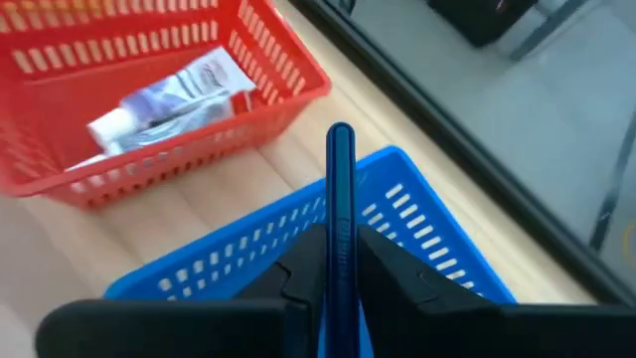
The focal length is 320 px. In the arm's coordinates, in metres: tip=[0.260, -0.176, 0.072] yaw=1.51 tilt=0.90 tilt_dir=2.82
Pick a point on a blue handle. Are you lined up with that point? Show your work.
Blue handle: at (340, 240)
Where the gripper would land if lowered vertically: (285, 286)
Error right in the picture ~ -0.008 m, after correcting for the viewing angle (in raw pixels, the point is right of the landing spot)
Error up in the picture ~ -0.006 m, after correcting for the viewing angle (in raw pixels, the point is above the landing spot)
Picture right, in the arm's axes = (cos(yaw), sin(yaw)) = (cos(1.51), sin(1.51)) = (0.061, 0.998)
Picture up, in the arm's axes = (-sin(yaw), cos(yaw)) = (-0.998, 0.061)
Move = error right * picture right + error up * picture up = -0.008 * (0.061, 0.998) + (-0.006) * (-0.998, 0.061) = (0.006, -0.008) m
Target = tip + move = (0.260, -0.176) + (0.006, -0.008) = (0.266, -0.184) m
Distance to move = sqrt(0.006**2 + (-0.008)**2) = 0.010 m
Lined up (within 0.02 m)? 0.010 < 0.02, so yes
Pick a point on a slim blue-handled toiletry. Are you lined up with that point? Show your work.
Slim blue-handled toiletry: at (340, 199)
Where the gripper would land if lowered vertically: (285, 286)
Error right in the picture ~ -0.007 m, after correcting for the viewing angle (in raw pixels, the point is right of the landing spot)
Error up in the picture ~ 0.007 m
Picture right, in the arm's axes = (cos(yaw), sin(yaw)) = (cos(1.51), sin(1.51)) = (0.061, 0.998)
Picture up, in the arm's axes = (-sin(yaw), cos(yaw)) = (-0.998, 0.061)
Move = error right * picture right + error up * picture up = -0.007 * (0.061, 0.998) + 0.007 * (-0.998, 0.061) = (-0.007, -0.007) m
Target = tip + move = (0.260, -0.176) + (-0.007, -0.007) = (0.253, -0.183) m
Distance to move = sqrt((-0.007)**2 + (-0.007)**2) = 0.010 m
Lined up (within 0.02 m)? 0.010 < 0.02, so yes
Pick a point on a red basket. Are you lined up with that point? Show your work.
Red basket: at (148, 60)
Where the gripper would land if lowered vertically: (285, 286)
Error right in the picture ~ -0.104 m
Error up in the picture ~ 0.140 m
Picture right, in the arm's axes = (cos(yaw), sin(yaw)) = (cos(1.51), sin(1.51)) = (0.061, 0.998)
Picture up, in the arm's axes = (-sin(yaw), cos(yaw)) = (-0.998, 0.061)
Move = error right * picture right + error up * picture up = -0.104 * (0.061, 0.998) + 0.140 * (-0.998, 0.061) = (-0.146, -0.095) m
Target = tip + move = (0.260, -0.176) + (-0.146, -0.095) = (0.114, -0.271) m
Distance to move = sqrt((-0.146)**2 + (-0.095)**2) = 0.174 m
Lined up (within 0.02 m)? 0.174 >= 0.02, so no
